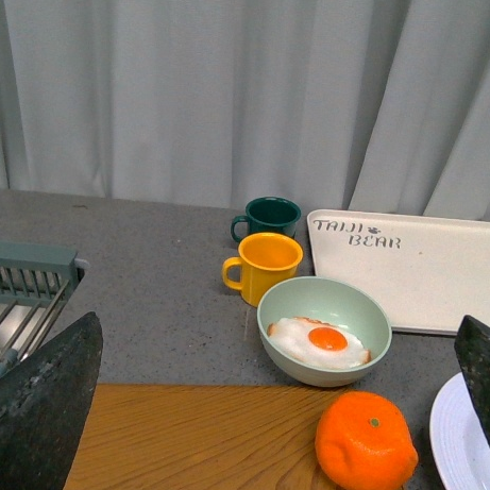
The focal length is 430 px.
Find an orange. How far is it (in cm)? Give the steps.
Position in the image: (366, 452)
Edges: (318, 459), (408, 429)
Size in the image = √((408 - 318)² + (459 - 429)²) = 95 px
Physical size ≈ 7.1 cm
Depth = focal length × physical size / size in the image = 430 × 7.1 / 95 = 32.1 cm
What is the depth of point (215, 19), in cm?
55.5
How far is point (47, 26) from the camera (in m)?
0.57
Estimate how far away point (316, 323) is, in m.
0.45
